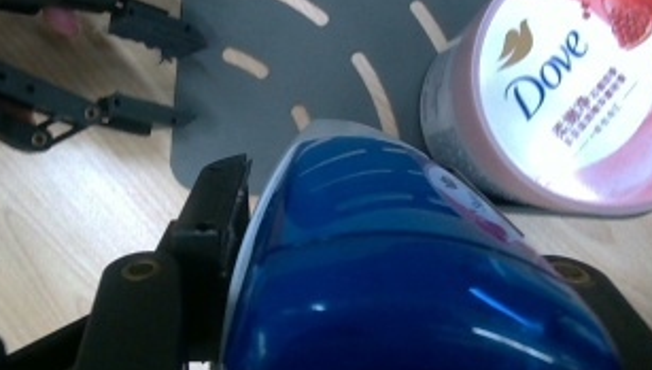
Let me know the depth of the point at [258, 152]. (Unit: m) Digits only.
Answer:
0.229
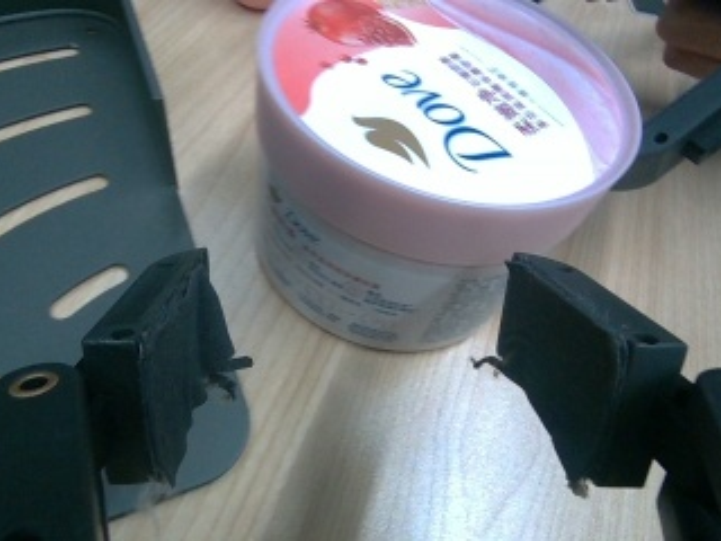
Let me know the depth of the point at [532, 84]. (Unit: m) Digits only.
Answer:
0.126
